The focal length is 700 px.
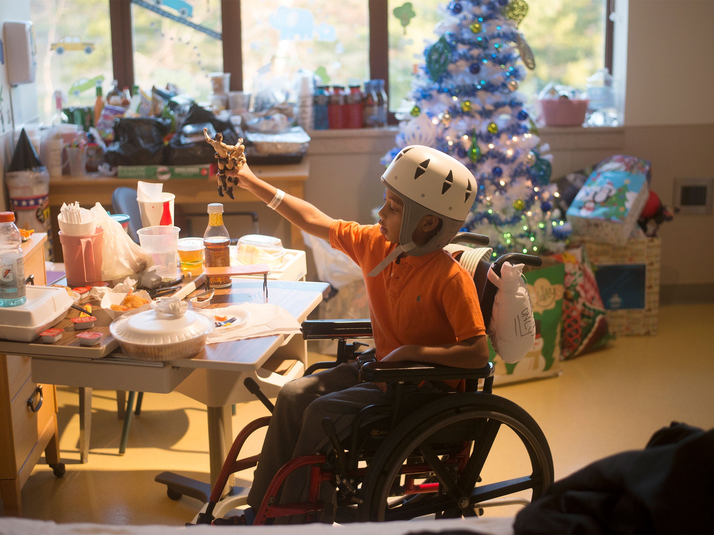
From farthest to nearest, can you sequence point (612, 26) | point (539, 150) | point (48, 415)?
1. point (612, 26)
2. point (539, 150)
3. point (48, 415)

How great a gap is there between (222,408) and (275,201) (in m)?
0.64

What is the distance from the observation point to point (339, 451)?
5.40 feet

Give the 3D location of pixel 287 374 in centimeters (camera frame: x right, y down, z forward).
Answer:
(-22, 33, 215)

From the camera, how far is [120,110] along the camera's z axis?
380cm

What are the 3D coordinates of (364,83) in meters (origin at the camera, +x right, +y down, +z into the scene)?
(0.04, -1.10, 4.16)

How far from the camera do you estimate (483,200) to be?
3301 millimetres

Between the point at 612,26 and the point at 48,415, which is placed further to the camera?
the point at 612,26

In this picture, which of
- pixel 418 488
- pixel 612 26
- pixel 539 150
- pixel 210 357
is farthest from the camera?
pixel 612 26

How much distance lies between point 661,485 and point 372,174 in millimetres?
3228

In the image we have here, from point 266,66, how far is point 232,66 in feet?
0.68

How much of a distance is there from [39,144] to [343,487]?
2.64 meters

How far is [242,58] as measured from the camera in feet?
13.7

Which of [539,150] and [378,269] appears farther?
[539,150]

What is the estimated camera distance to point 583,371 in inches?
134

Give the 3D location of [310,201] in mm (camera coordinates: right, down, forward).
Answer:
(-279, -394, 4184)

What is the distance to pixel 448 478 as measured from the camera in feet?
5.71

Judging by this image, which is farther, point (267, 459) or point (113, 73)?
point (113, 73)

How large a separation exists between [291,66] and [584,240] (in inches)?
78.1

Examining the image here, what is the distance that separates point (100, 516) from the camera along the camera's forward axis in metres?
2.29

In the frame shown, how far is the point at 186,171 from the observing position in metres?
3.45

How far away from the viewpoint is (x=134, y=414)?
300 centimetres

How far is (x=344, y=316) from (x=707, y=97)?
253 cm
